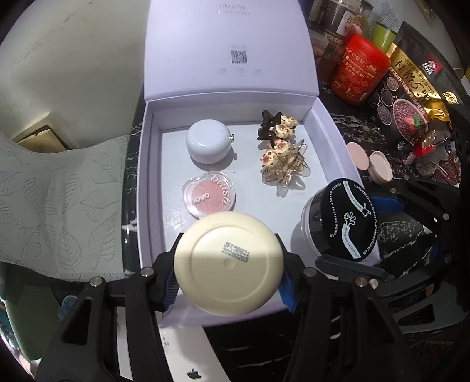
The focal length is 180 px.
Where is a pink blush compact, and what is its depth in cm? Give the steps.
Position in the image: (209, 194)
Edges: (183, 201), (233, 188)
Size in pixels = √((233 - 183)² + (201 - 188)²) = 52 px
Real size ≈ 5.5 cm
Depth = focal length × real size / size in pixels = 180 × 5.5 / 52 = 19.0 cm
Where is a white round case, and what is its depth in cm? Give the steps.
Position in the image: (209, 144)
Edges: (186, 142), (232, 142)
Size in pixels = 232 - 186 = 46 px
Real size ≈ 4.8 cm
Depth = focal length × real size / size in pixels = 180 × 4.8 / 46 = 18.8 cm
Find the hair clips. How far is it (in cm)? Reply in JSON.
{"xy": [282, 152], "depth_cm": 17.8}
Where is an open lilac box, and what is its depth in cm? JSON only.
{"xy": [153, 188], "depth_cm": 16.9}
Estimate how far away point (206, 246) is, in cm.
8.0
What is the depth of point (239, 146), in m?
0.221
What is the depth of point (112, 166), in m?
0.495
